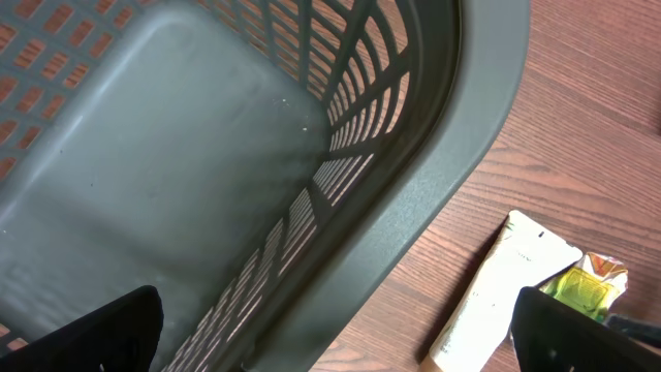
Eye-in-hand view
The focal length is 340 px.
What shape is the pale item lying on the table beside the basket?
It is a long, roughly rectangular shape.
For this image, determine the depth of the spot at pixel x=593, y=289.
roughly 357 millimeters
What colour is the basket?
The basket is dark grey.
Estimate how far the spot at pixel x=496, y=289 lies from the spot at pixel x=45, y=196 in the physical scene.
roughly 497 millimeters
For this image, determine the depth of the spot at pixel x=45, y=196.
roughly 358 millimeters
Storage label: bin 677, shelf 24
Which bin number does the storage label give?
The label gives bin 677.
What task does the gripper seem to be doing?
Picking up a small packet.
Depth reading at the spot at pixel x=496, y=289?
roughly 362 millimeters
